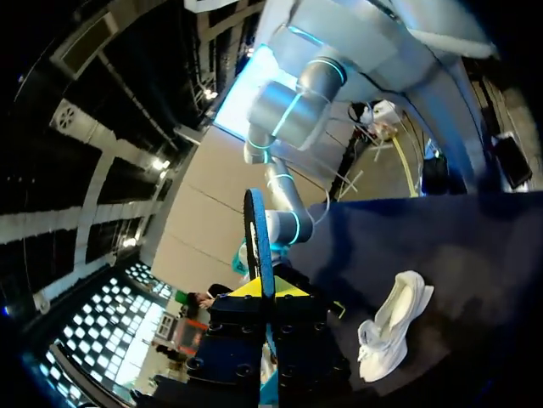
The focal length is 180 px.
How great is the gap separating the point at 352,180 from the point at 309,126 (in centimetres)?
208.1

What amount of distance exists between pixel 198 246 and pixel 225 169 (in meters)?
1.113

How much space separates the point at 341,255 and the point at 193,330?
11.711 feet

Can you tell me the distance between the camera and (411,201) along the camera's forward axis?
1.461 ft

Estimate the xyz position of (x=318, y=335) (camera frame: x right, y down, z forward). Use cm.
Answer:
(2.1, 5.4, 6.0)

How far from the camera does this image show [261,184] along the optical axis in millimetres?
2272

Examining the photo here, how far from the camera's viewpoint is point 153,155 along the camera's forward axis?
518.4 cm

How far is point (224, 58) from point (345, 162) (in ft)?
18.020

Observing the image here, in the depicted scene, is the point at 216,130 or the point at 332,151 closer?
the point at 216,130

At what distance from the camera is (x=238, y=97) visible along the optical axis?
1600 millimetres

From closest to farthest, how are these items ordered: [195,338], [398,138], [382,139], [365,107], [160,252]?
[398,138]
[382,139]
[365,107]
[160,252]
[195,338]

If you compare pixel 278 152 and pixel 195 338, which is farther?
pixel 195 338

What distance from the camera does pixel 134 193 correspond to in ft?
16.414

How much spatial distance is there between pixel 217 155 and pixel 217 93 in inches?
205.26

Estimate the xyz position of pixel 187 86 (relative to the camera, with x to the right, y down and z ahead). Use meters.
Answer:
(-2.671, -3.973, 4.407)

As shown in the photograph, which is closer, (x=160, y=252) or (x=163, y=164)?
(x=160, y=252)

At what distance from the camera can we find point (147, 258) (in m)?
5.987

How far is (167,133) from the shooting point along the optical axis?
511.5 cm

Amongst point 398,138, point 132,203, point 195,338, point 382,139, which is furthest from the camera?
point 132,203

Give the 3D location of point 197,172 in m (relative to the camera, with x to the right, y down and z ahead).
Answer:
(-0.916, -0.456, 2.105)

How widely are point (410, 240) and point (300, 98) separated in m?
0.478

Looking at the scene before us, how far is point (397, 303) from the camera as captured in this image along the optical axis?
29.9 centimetres

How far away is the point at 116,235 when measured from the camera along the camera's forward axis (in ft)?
15.610
